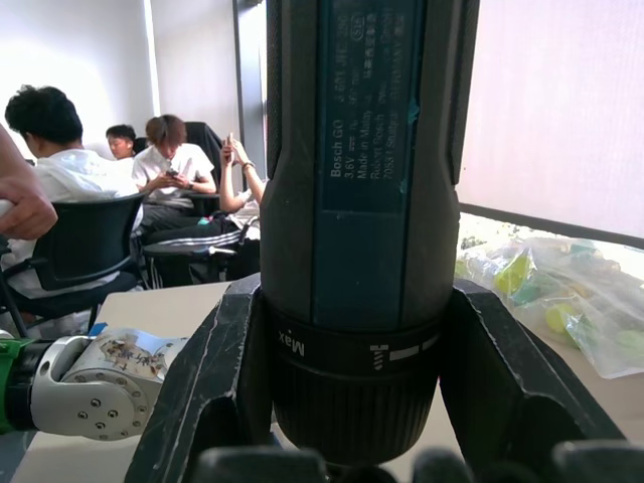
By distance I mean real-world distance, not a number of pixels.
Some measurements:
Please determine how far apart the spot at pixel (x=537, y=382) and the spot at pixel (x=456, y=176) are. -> Approx. 35 mm
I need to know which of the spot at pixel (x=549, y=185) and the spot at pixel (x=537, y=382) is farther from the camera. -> The spot at pixel (x=549, y=185)
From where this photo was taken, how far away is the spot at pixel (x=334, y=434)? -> Approx. 78 mm
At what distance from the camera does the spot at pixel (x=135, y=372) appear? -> Approx. 256 mm
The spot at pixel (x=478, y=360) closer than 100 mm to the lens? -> Yes
